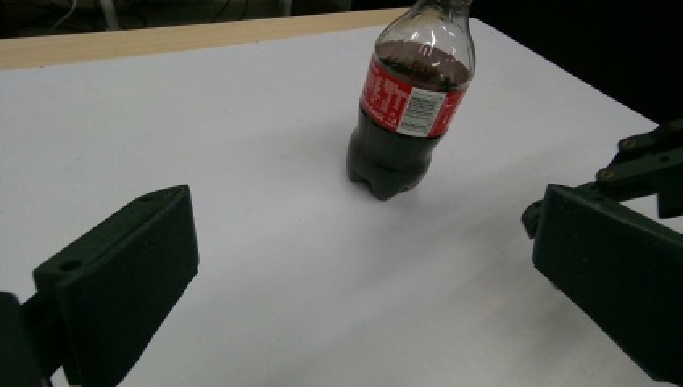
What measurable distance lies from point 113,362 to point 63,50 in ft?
1.351

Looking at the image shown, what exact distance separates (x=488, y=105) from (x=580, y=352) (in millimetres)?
267

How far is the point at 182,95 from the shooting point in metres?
0.308

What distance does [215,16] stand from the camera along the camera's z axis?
1.709 metres

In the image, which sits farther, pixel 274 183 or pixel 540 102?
pixel 540 102

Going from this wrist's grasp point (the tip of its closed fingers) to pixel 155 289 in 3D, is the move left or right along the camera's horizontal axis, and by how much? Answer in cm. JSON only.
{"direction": "left", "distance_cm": 4.9}

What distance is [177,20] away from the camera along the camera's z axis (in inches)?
64.01

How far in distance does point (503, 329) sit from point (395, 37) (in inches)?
7.31

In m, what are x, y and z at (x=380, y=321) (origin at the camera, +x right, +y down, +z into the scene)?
(0.023, 0.074, 0.203)

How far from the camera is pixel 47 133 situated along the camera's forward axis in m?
0.253

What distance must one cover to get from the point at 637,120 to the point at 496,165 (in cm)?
26.8

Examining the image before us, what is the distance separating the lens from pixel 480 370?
0.195 meters

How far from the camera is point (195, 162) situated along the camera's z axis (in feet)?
0.854

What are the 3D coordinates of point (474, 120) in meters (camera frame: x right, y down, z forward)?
(0.139, -0.078, 0.367)

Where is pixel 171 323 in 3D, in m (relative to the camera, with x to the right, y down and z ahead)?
(-0.089, 0.068, 0.182)

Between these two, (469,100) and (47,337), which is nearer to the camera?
(47,337)

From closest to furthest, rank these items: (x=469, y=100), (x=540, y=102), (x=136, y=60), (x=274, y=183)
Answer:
(x=274, y=183), (x=136, y=60), (x=469, y=100), (x=540, y=102)

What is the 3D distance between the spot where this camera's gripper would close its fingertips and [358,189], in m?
0.157

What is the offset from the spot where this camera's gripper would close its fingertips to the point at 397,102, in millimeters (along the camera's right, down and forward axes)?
(23, -61, 90)

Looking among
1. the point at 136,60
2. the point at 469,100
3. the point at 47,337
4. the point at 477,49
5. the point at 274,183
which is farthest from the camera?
the point at 477,49

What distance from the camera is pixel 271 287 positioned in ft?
0.673

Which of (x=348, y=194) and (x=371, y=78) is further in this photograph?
(x=348, y=194)

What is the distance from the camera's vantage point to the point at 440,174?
29.9cm

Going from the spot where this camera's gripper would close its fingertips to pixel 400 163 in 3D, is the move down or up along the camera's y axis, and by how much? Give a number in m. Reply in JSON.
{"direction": "up", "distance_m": 0.028}

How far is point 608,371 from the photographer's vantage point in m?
0.208

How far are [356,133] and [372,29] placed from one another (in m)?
0.292

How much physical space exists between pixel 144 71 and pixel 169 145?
10.7 centimetres
